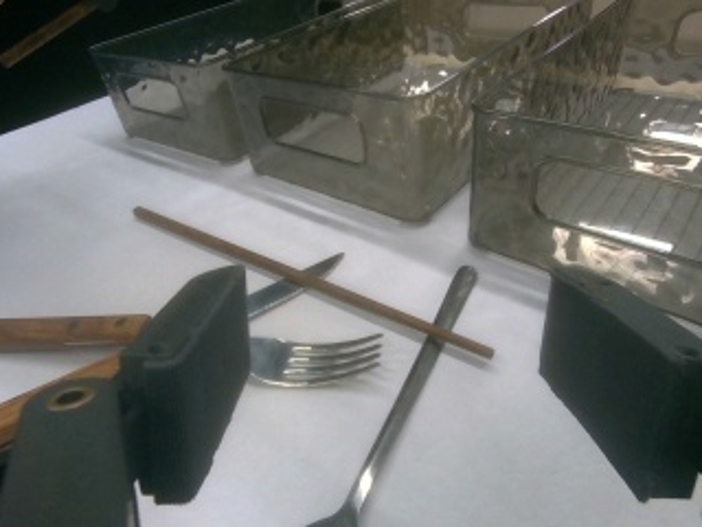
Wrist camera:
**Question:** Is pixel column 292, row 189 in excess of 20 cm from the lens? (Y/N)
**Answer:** Y.

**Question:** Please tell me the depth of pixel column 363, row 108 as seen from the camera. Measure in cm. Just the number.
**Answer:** 24.8

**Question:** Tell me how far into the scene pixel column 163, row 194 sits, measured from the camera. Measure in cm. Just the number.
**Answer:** 34.3

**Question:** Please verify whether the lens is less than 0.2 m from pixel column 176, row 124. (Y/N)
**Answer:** N.

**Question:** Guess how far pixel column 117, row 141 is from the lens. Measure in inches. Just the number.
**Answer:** 17.0

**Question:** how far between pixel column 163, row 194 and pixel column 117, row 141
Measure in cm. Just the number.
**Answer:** 13.1

